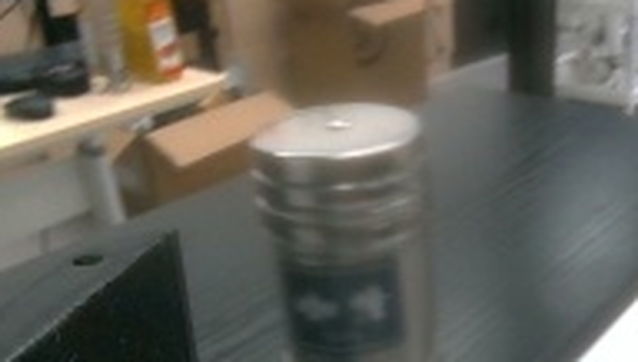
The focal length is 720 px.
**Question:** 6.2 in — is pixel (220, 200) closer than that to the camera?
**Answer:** No

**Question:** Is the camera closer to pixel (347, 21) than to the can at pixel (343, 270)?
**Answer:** No

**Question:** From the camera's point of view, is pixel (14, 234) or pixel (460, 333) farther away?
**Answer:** pixel (14, 234)

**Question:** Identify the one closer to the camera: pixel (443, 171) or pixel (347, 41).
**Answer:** pixel (443, 171)

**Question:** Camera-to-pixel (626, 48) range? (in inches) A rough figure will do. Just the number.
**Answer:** 106

